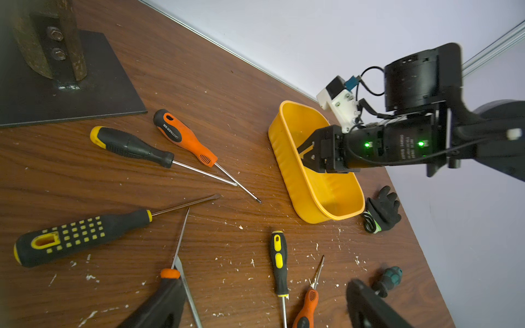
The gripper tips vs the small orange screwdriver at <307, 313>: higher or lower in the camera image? higher
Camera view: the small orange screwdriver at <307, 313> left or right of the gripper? right
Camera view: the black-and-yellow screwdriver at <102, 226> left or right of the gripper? left
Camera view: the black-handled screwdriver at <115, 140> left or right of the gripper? left
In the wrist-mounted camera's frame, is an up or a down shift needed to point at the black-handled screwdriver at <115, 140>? up
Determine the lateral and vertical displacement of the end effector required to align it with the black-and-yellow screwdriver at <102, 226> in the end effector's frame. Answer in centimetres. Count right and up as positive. [-15.3, -3.0]
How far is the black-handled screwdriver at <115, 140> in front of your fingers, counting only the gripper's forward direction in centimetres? 14.8
